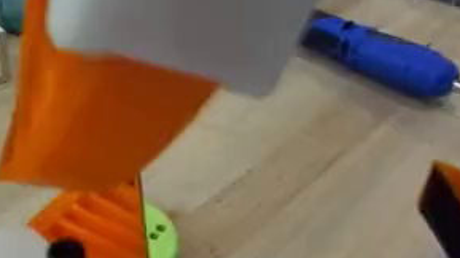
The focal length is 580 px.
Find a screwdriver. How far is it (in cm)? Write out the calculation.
Location: (398, 62)
Endpoints: (383, 83), (400, 40)
Size in pixels = sqrt((400 - 383)^2 + (83 - 40)^2) = 46 px
Physical size: about 4.3 cm
Distance = focal length * physical size / size in pixels = 580 * 4.3 / 46 = 54.2 cm
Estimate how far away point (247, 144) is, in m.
0.489
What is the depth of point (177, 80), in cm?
7.9
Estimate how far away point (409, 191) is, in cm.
45.3
